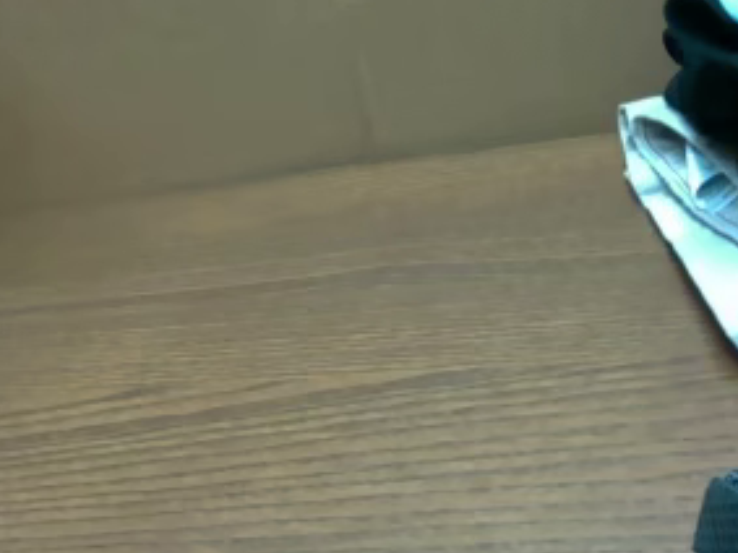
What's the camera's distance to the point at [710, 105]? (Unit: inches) 17.1
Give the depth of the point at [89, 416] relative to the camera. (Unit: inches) 17.1
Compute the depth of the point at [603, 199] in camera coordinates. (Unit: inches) 20.8
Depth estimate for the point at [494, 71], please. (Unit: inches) 23.6
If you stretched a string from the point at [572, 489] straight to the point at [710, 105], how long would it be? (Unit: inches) 8.4
